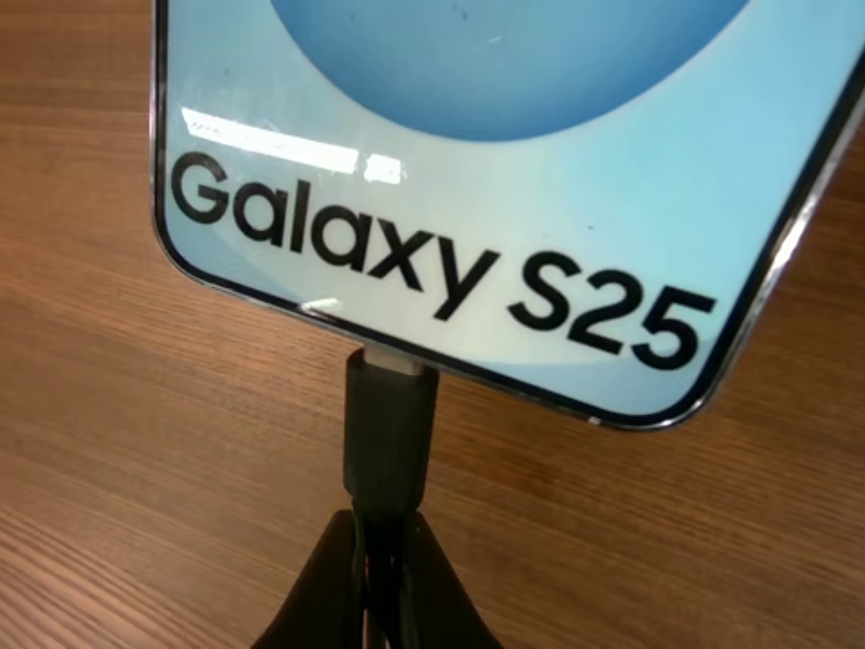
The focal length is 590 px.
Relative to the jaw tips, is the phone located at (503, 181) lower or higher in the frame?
higher
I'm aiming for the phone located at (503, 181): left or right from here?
right
